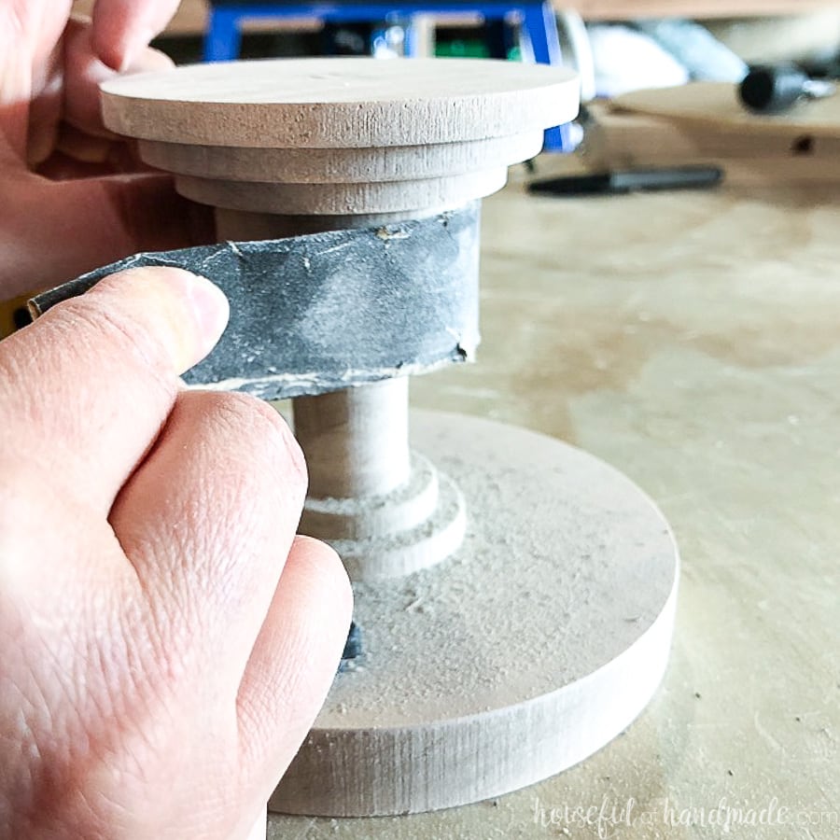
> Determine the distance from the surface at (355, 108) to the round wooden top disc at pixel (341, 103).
0.3 centimeters.
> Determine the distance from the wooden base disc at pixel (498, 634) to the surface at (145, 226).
12.9 centimeters.
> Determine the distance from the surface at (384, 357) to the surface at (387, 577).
6.2 centimeters.
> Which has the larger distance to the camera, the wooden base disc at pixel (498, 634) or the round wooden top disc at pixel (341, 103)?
The wooden base disc.
